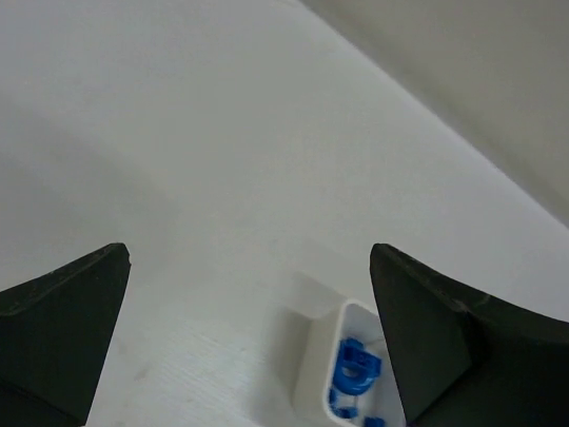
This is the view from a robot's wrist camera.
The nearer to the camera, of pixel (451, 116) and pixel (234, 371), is pixel (234, 371).
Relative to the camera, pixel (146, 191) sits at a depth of 35.6 centimetres.
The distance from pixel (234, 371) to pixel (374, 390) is 14.3 centimetres.
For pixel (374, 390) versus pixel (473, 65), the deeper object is pixel (473, 65).
